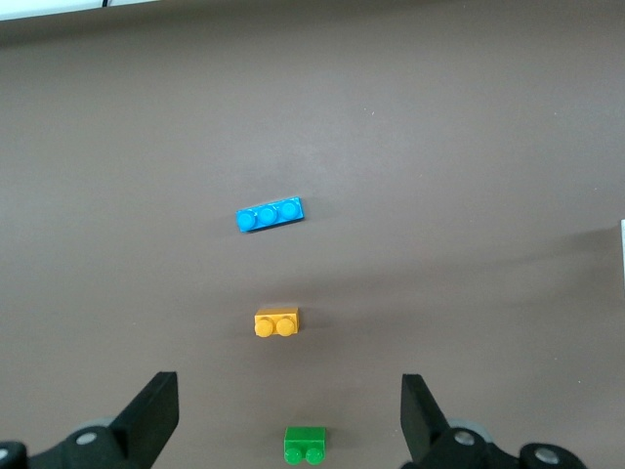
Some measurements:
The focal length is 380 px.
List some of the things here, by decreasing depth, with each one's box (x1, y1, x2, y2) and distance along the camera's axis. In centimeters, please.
green toy brick: [284, 427, 326, 465], 57.9 cm
blue toy brick: [236, 197, 305, 233], 54.1 cm

